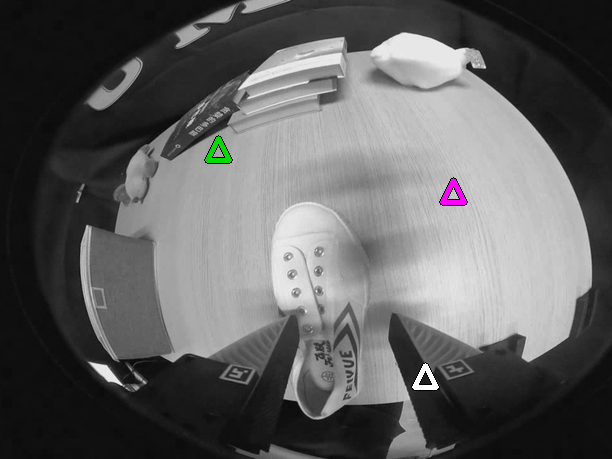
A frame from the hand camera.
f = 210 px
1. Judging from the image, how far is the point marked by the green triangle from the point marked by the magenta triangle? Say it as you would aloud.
thirty-nine centimetres
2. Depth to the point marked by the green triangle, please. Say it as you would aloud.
thirty-five centimetres
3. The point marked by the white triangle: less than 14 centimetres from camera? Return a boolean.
true
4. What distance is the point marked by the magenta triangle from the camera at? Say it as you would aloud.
eighteen centimetres
